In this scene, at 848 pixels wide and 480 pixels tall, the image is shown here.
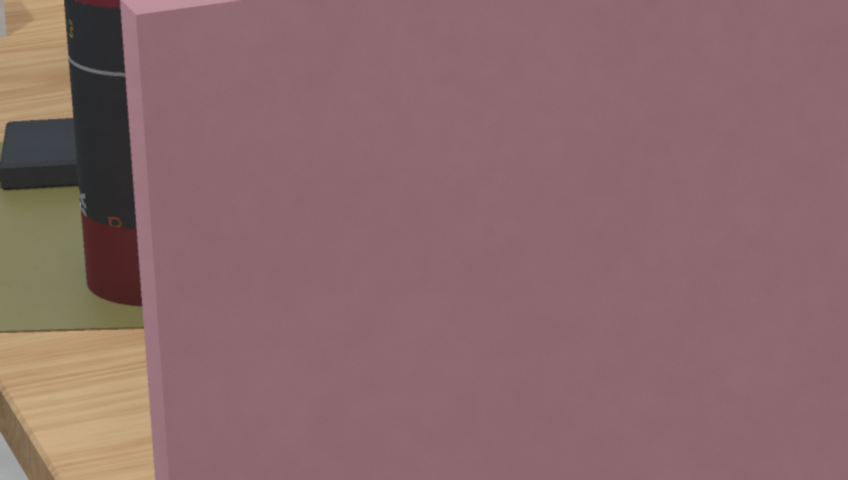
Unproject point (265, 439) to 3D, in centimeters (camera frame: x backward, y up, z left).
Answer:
(-107.7, -7.0, 5.5)

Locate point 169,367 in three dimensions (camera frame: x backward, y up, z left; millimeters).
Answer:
(-1054, -44, 87)

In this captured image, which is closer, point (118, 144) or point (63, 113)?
point (118, 144)

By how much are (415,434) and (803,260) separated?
15.8 cm

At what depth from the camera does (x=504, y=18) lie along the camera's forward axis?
105.5cm

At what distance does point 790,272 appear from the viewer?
3.709 feet

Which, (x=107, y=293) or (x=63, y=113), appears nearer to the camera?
(x=107, y=293)

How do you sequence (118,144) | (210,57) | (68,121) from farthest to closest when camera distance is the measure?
(68,121)
(118,144)
(210,57)

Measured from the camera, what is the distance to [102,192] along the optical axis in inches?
57.90

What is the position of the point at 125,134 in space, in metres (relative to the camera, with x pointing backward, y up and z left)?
(-1.453, 0.050, 0.140)

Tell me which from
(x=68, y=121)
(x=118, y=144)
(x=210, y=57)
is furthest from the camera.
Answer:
(x=68, y=121)

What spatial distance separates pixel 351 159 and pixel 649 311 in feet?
0.44

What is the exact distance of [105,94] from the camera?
1449 mm

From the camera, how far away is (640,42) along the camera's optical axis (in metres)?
1.08

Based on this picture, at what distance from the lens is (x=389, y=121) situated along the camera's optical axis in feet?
3.45

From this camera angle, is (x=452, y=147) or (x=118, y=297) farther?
(x=118, y=297)

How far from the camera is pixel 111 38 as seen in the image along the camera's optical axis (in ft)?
4.71

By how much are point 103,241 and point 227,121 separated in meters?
0.46

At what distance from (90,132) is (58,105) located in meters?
0.31

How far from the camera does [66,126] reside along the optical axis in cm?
168.8

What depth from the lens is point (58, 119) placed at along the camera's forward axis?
5.574ft

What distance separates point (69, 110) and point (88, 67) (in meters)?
0.32
